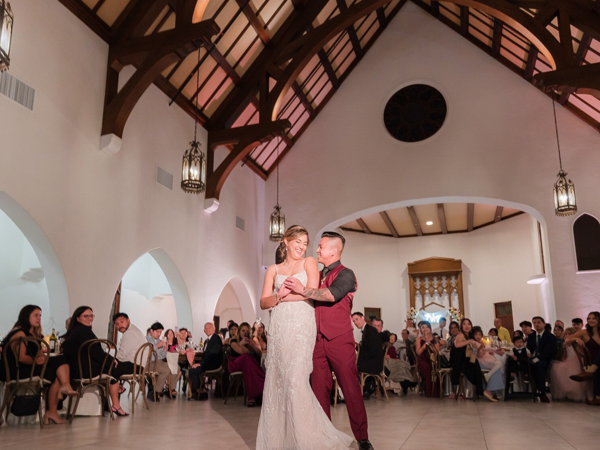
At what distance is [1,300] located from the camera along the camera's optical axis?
9.40m

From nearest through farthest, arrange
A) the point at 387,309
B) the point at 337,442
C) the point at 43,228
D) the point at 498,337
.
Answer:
the point at 337,442, the point at 43,228, the point at 498,337, the point at 387,309

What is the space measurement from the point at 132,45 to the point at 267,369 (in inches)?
223

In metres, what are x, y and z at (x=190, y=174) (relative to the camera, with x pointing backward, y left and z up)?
(-7.21, 1.53, 0.71)

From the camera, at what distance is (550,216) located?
9484 millimetres

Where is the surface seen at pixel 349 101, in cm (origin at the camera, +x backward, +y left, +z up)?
(-1150, -113, 279)

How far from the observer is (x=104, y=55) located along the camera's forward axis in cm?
724

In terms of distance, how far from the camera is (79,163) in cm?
659

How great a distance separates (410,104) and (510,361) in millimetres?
6211

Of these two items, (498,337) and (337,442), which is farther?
(498,337)

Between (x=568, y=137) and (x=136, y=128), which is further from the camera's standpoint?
(x=568, y=137)

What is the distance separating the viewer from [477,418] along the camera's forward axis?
15.0 feet

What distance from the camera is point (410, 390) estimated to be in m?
8.55

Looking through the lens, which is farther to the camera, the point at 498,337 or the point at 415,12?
the point at 415,12

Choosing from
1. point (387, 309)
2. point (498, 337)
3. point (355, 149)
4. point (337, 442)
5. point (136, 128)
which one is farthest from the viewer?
point (387, 309)

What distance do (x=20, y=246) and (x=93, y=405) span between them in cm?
596

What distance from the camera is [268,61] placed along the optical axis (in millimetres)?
9547

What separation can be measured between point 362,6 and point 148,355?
663 cm

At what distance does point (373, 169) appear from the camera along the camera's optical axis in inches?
429

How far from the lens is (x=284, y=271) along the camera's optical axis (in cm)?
325

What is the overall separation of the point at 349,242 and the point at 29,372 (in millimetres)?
12177

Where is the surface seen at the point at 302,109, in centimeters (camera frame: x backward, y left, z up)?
(-1139, -6, 257)

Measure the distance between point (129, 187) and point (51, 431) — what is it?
432 cm
